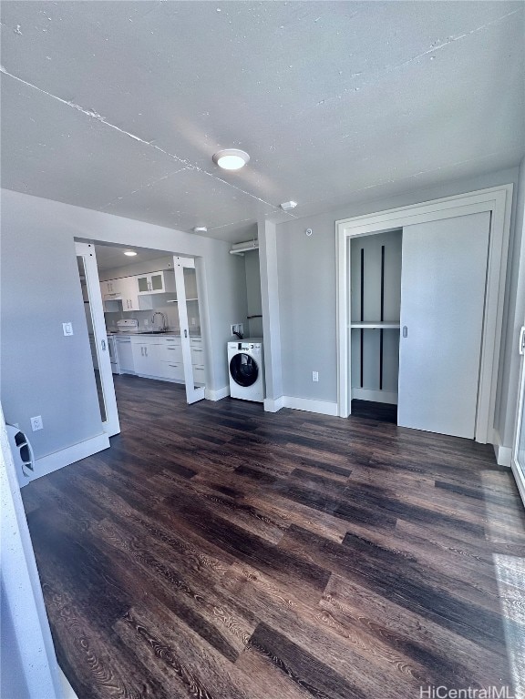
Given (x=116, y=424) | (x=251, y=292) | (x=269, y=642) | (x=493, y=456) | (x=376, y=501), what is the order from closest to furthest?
(x=269, y=642), (x=376, y=501), (x=493, y=456), (x=116, y=424), (x=251, y=292)

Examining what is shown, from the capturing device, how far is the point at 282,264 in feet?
11.0

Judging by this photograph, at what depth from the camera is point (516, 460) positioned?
1996 mm

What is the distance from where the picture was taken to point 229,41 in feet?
3.30

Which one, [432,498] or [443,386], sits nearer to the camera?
[432,498]

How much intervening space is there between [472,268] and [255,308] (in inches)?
116

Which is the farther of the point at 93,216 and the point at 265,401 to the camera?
the point at 265,401

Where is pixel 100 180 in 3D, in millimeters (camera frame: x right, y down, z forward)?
(-1178, -1231, 1986)

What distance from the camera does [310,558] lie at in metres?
1.45

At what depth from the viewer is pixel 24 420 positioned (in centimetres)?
223

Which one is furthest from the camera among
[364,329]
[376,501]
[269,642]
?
[364,329]

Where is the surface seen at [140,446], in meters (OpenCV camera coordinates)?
(-1.24, 0.99, 2.78)

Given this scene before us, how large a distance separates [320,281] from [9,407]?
3.09m

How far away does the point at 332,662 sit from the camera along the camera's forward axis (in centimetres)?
102

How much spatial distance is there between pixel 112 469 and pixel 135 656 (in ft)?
5.14

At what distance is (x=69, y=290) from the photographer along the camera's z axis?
2.49 m

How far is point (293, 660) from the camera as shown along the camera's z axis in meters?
1.03

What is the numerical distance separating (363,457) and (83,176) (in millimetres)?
3054

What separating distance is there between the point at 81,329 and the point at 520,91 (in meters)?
3.38

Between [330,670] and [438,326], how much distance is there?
2.51 meters

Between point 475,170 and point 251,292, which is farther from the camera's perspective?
point 251,292

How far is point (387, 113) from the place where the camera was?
4.64 ft

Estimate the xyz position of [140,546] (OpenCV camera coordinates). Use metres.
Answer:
(-0.70, 1.14, 1.58)
